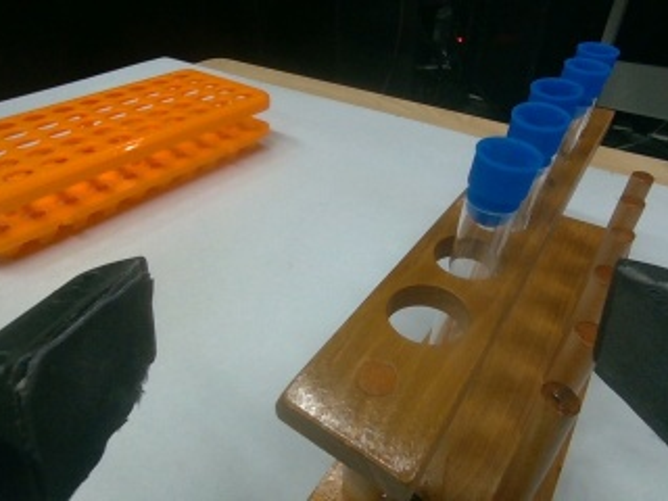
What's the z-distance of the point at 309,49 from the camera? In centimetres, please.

159.6 cm

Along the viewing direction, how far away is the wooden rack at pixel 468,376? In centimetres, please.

10.9 cm

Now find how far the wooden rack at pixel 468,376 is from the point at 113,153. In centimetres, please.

27.6 cm

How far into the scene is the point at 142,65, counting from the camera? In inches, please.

24.7 in

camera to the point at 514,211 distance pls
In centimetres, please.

12.2 cm

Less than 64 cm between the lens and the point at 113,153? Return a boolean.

true

